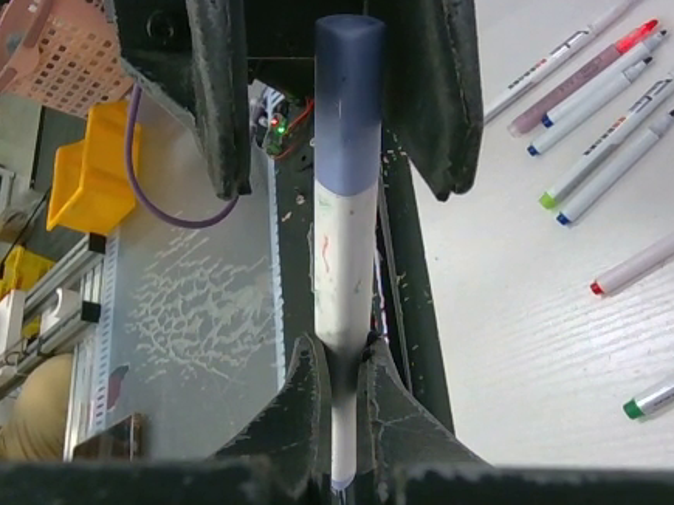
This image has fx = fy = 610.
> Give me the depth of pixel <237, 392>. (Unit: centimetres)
55.9
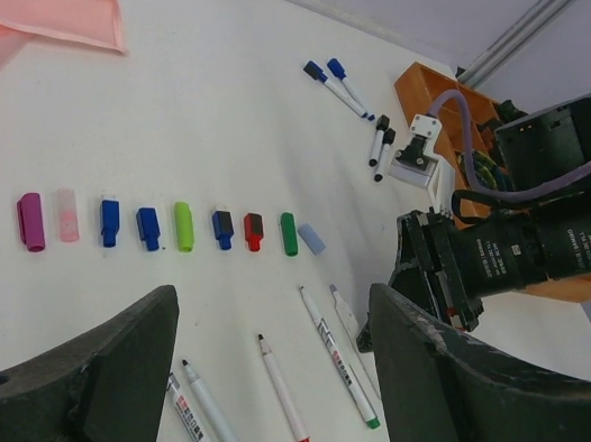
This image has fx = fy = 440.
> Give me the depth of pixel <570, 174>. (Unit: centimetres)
28.9
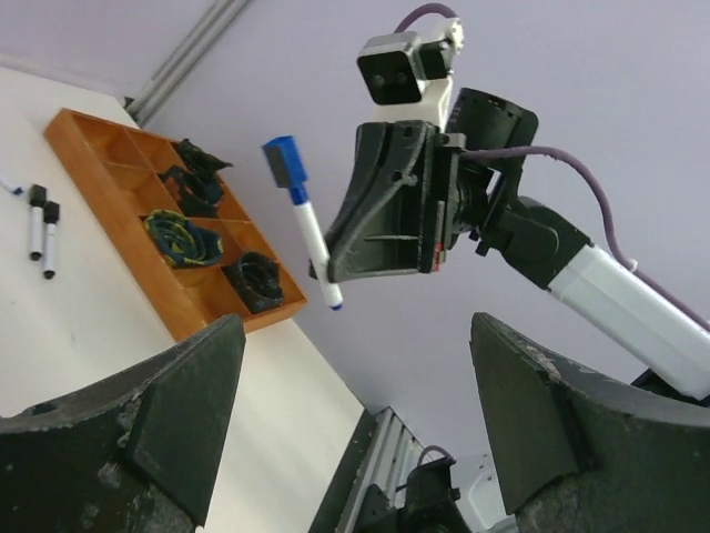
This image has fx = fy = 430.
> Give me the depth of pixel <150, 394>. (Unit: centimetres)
8.3
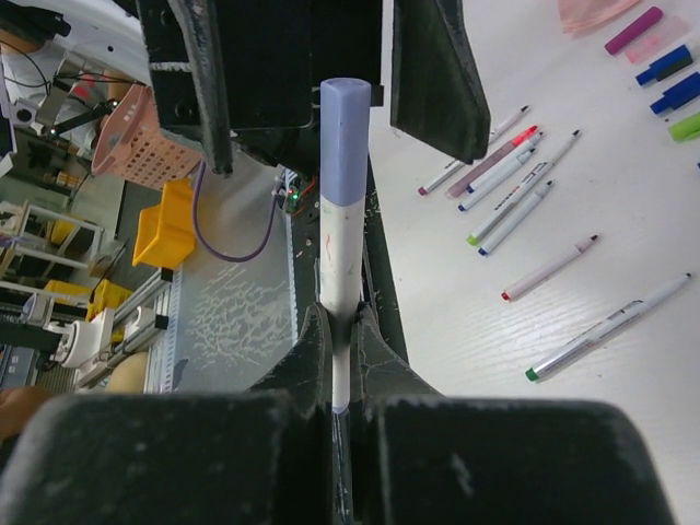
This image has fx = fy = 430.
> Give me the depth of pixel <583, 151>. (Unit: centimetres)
36.0
